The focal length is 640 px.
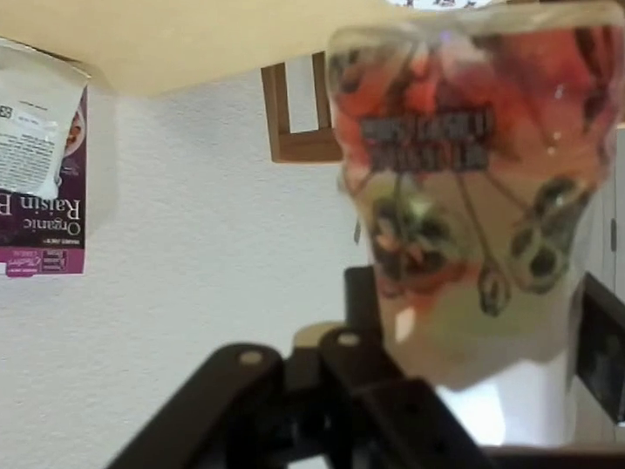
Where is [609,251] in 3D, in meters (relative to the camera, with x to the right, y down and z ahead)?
(1.282, 0.073, 2.674)

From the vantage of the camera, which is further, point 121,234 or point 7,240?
point 121,234

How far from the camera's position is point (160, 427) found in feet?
0.33

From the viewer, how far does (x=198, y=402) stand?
105 mm

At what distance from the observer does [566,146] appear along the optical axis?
0.361 ft

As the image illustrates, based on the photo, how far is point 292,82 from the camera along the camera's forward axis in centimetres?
122.6

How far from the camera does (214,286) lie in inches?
52.36

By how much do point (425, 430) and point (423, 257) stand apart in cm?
4.1

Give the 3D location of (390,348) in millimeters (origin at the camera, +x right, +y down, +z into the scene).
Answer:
(16, 24, 132)

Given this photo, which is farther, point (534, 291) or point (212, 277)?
point (212, 277)

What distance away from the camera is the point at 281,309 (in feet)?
4.81

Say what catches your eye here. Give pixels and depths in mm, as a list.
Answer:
- silver bag (16, 94): 908 mm
- purple Raisin Bran box (16, 234): 991 mm
- wall (213, 260): 1323 mm

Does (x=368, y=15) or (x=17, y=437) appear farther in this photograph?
(x=17, y=437)

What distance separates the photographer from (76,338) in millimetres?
1126

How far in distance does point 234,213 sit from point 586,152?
126.2 centimetres

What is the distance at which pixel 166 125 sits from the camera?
1.23 meters

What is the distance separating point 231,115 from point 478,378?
124.9 centimetres
